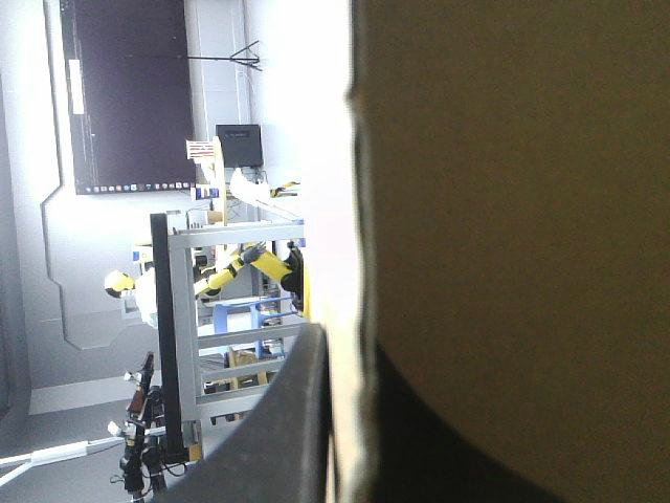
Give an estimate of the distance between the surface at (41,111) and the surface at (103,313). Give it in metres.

1.781 m

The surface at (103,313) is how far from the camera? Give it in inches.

180.1 in

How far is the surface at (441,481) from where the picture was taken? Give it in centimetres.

6.0 cm

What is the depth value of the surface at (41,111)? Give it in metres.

4.328 m

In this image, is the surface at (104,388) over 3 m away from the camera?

yes

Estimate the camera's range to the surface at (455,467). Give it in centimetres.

6.4 cm

